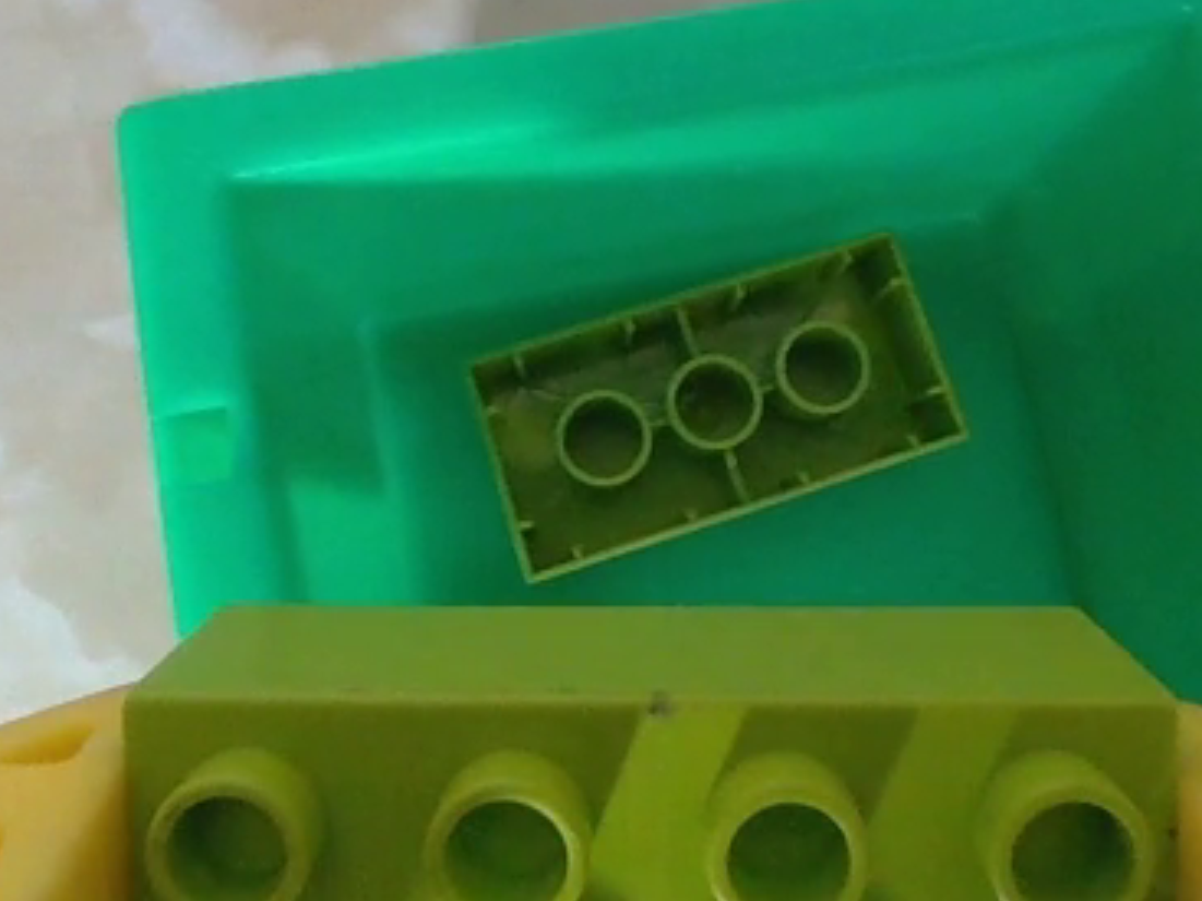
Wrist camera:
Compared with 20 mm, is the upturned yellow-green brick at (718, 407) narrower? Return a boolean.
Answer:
false
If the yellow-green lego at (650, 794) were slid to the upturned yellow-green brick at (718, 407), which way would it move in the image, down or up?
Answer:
up
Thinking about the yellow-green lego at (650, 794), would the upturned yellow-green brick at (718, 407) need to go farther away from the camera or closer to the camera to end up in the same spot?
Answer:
closer
